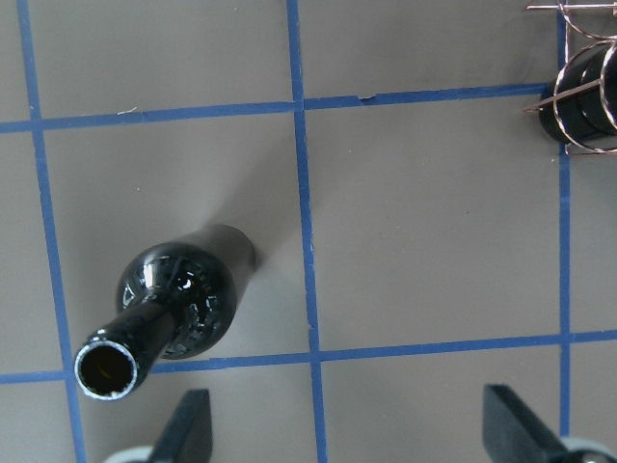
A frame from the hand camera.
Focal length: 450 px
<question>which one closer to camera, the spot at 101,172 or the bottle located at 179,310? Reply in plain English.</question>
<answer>the bottle located at 179,310</answer>
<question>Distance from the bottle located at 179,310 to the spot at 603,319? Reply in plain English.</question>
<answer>roughly 40.8 centimeters</answer>
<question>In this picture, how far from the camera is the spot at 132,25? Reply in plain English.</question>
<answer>Maybe 39.8 centimeters.</answer>
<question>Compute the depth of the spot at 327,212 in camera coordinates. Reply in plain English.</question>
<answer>Estimated at 41.9 centimeters.</answer>
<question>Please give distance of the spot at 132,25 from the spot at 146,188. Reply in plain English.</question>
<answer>14.6 centimeters</answer>
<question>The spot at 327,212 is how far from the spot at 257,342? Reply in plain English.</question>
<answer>About 14.3 centimeters apart.</answer>
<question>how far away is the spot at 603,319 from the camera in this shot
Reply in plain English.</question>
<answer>It's about 43.5 centimeters away.</answer>
